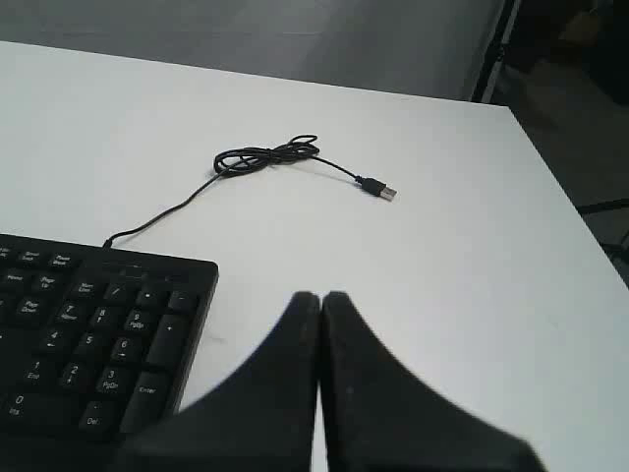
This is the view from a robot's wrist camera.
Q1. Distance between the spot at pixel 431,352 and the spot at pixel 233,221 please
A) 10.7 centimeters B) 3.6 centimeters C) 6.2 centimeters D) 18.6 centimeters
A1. D

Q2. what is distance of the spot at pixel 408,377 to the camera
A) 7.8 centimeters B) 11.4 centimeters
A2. A

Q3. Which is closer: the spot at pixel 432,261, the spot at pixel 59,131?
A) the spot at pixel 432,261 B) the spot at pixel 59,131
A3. A

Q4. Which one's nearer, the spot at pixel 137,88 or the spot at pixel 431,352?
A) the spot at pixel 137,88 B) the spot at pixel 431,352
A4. B

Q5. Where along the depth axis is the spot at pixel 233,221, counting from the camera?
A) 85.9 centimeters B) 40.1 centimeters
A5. B

